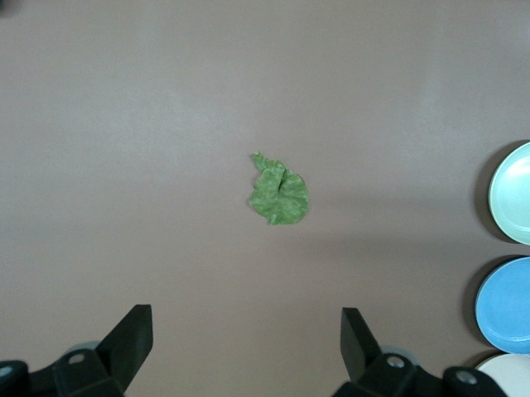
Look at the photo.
1. How far should the hand move laterally to line up with the lettuce at (279, 190)?
(A) 0.032 m right
(B) 0.032 m left
A
2. Teleop question: on the wrist feed, do I drive up or down to aim at the lettuce at (279, 190)?
(A) down
(B) up
B
